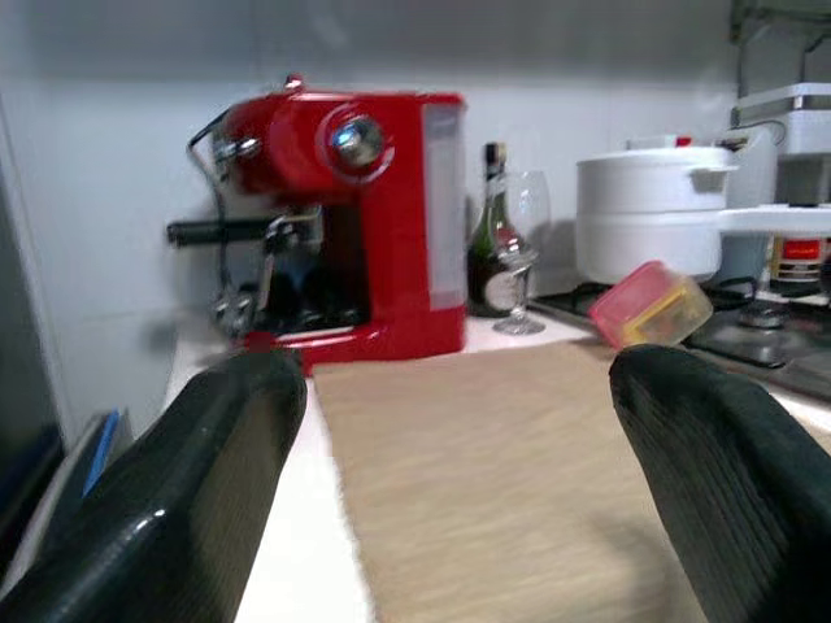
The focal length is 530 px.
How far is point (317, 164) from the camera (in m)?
0.481
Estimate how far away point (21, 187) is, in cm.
58.3
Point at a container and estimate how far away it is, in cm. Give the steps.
Position in the image: (656, 305)
Edges: (609, 342), (692, 279)
Apparent span = sqrt((692 - 609)^2 + (342 - 279)^2) = 104 px
Physical span ≈ 9.7 cm
Distance = focal length * physical span / apparent span = 530 * 9.7 / 104 = 49.4 cm
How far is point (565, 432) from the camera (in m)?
0.372
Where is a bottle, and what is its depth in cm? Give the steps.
Position in the image: (491, 297)
Edges: (488, 317), (499, 143)
Apparent span = sqrt((499 - 488)^2 + (317 - 143)^2) = 174 px
Physical span ≈ 23.2 cm
Distance = focal length * physical span / apparent span = 530 * 23.2 / 174 = 70.7 cm
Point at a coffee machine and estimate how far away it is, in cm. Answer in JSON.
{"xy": [356, 174], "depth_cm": 49.6}
